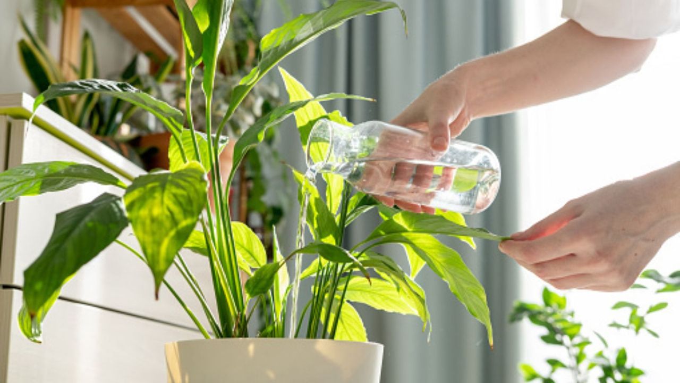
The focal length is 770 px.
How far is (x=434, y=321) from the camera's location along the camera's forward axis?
2.40 meters

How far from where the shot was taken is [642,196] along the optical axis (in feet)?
3.06

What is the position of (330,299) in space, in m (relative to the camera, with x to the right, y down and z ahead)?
(-0.01, 0.13, 0.90)

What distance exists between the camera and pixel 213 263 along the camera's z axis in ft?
2.80

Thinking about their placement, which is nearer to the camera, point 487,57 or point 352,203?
point 352,203

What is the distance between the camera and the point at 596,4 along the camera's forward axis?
48.7 inches

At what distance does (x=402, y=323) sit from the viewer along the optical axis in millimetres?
2379

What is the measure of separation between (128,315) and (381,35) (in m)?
1.48

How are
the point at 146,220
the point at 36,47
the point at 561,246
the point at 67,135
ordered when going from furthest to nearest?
the point at 36,47, the point at 67,135, the point at 561,246, the point at 146,220

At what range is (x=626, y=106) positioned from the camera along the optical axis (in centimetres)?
231

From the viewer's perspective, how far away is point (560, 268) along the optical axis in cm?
94

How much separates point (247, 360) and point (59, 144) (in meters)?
0.65

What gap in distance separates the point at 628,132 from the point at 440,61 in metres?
0.65

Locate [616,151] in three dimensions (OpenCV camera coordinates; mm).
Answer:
(838, -122, 2322)

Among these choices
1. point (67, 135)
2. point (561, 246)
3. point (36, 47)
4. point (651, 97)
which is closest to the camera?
point (561, 246)

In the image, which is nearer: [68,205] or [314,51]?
[68,205]

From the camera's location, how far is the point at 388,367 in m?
2.39

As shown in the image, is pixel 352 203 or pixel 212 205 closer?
pixel 352 203

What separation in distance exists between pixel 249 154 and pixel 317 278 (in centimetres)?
153

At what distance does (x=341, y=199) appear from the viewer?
1.05m

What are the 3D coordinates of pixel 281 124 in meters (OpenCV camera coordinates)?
(-0.20, -0.23, 2.62)

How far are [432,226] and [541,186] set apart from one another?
162cm

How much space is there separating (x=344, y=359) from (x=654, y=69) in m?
1.86
